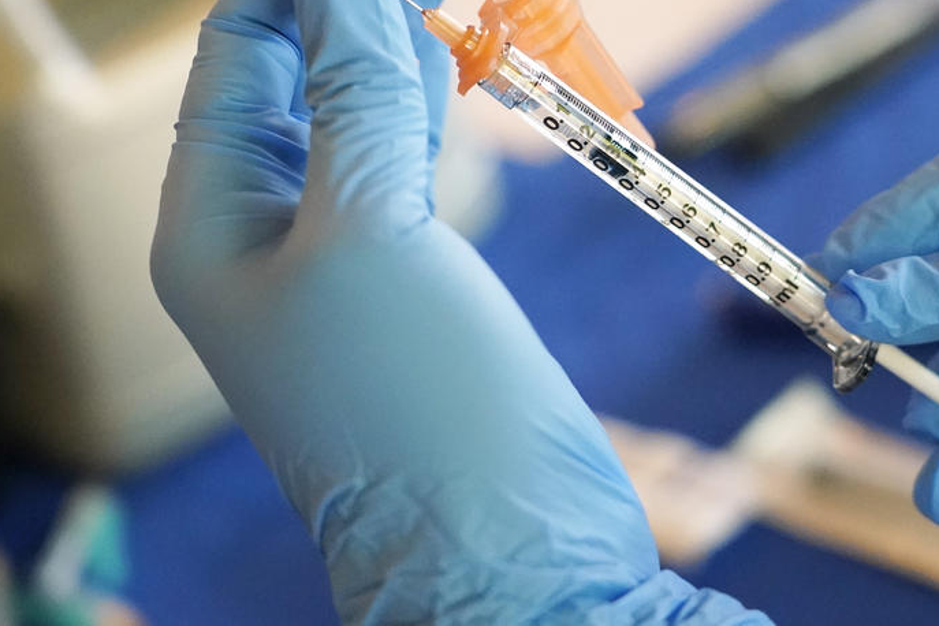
Which is further into the scene, the syringe barrel at 678,205 or the black pen at 831,60?
Answer:
black pen
What is the length of the syringe barrel at 678,205 at its widest or tallest, whichever is longer, in cm? Number only.
Answer:
8.5
What's the camera depth reading for the orange plastic clip at 541,37, in cm? Number only.
Answer:
40.7
